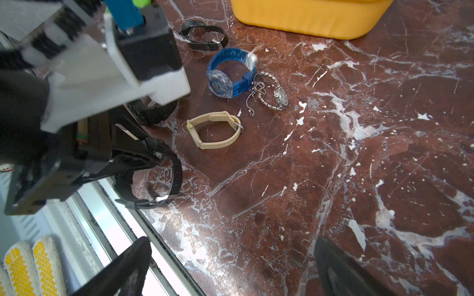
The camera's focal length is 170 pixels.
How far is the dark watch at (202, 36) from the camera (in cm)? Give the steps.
True span ≈ 7.8 cm
Edge pixels: (181, 30), (227, 44)
Apparent span = √((227 - 181)² + (44 - 30)²) = 48 px
Distance = focal length × true span / apparent span = 170 × 7.8 / 48 = 27.6 cm
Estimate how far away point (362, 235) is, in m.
0.175
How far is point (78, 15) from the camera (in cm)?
8.4
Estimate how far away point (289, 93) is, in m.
0.239
